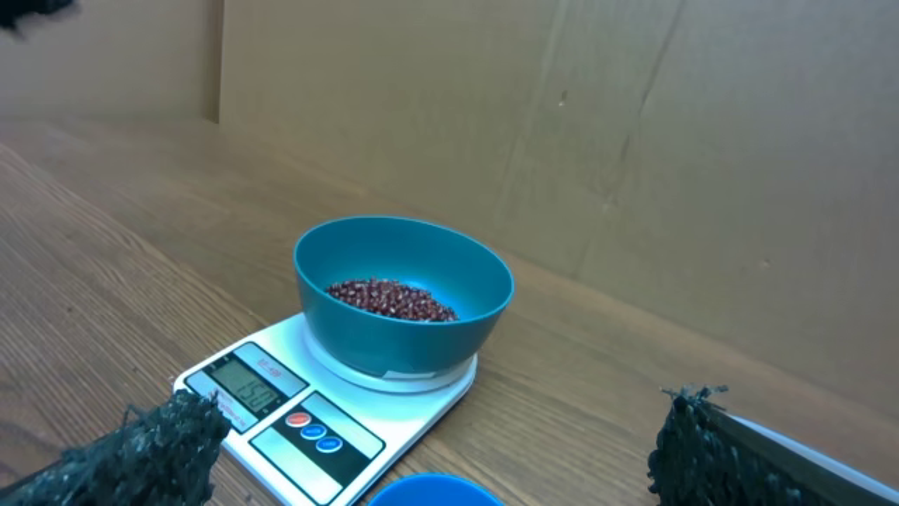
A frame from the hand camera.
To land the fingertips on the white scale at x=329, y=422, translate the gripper 3.1 inches to the left, 6.2 inches down and 6.1 inches forward.
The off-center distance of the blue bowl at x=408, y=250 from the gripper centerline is 1.5 inches to the left.
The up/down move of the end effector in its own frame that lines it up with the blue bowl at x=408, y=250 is 4.2 inches down.
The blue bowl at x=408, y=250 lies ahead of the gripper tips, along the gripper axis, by 12.5 inches.
